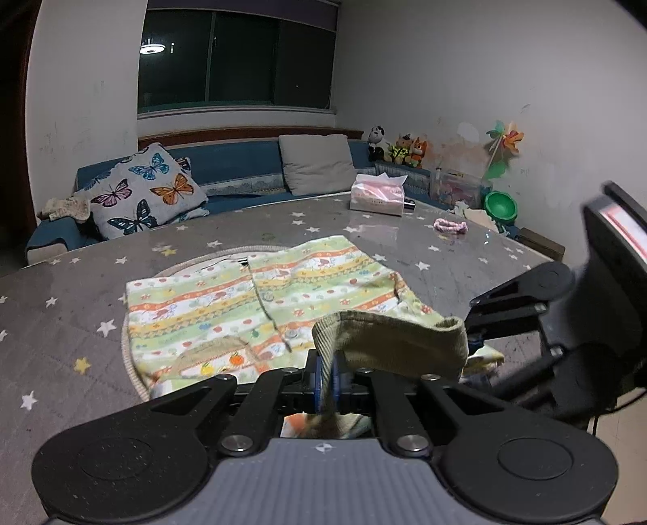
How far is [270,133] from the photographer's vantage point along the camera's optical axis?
233.5cm

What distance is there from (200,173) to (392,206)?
59.80 inches

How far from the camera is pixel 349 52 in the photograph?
8.021 feet

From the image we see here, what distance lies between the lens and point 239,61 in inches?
84.37

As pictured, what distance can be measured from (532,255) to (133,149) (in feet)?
6.80

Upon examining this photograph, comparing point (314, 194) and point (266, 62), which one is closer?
point (314, 194)

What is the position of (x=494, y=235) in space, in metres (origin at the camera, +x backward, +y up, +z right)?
(-0.642, 0.118, 0.404)

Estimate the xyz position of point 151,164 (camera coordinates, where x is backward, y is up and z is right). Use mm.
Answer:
(-1332, 639, -936)

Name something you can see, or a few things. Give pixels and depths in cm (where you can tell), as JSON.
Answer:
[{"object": "green bowl", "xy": [500, 206], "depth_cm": 183.0}, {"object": "butterfly cushion", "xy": [149, 193], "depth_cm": 128.2}, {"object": "pink hair band", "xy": [451, 226]}, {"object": "pink tissue box", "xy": [377, 196], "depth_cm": 65.2}, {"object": "olive ribbed waistband", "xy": [389, 339], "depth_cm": 15.0}, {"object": "grey star-print table", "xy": [72, 322], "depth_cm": 26.6}]

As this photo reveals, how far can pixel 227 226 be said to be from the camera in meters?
0.54

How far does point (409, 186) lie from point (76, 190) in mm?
2359

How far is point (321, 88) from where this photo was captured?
2.78 metres

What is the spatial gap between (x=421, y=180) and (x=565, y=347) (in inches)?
89.00

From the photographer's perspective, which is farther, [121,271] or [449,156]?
[449,156]

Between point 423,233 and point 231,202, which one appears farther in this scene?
point 231,202

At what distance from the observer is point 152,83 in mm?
1779

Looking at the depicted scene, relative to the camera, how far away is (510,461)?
0.05 m

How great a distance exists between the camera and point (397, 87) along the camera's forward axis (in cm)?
221.5
